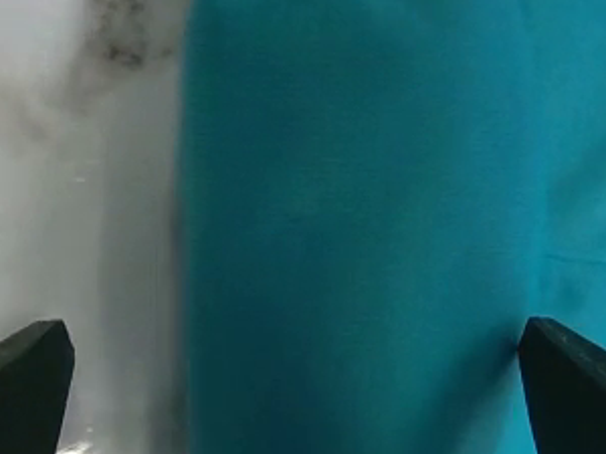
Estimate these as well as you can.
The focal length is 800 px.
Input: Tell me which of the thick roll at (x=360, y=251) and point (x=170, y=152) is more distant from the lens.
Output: Probably point (x=170, y=152).
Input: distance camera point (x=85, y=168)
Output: Around 16.3cm.
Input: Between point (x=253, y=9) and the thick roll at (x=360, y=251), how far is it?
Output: My estimate is 4.5cm.
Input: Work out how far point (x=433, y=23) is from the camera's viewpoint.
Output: It's roughly 13.7cm from the lens.
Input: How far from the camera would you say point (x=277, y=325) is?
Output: Around 13.5cm.
